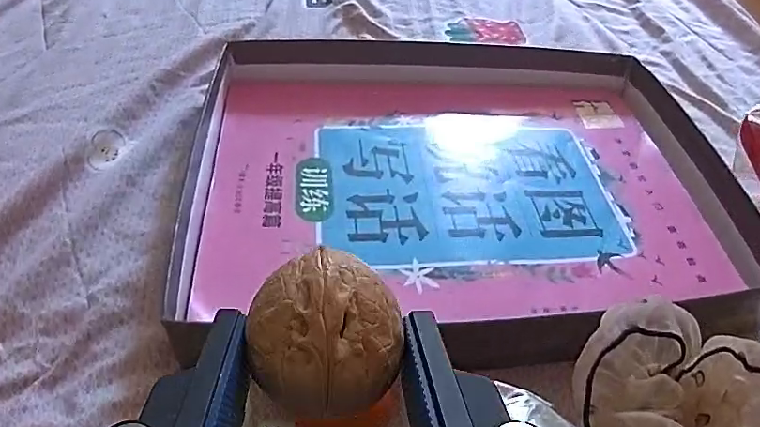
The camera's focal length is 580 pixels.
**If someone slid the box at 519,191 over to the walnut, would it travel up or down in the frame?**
down

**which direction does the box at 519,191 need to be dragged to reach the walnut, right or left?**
left

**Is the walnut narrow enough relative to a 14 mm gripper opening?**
No

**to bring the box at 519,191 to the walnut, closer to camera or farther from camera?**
closer

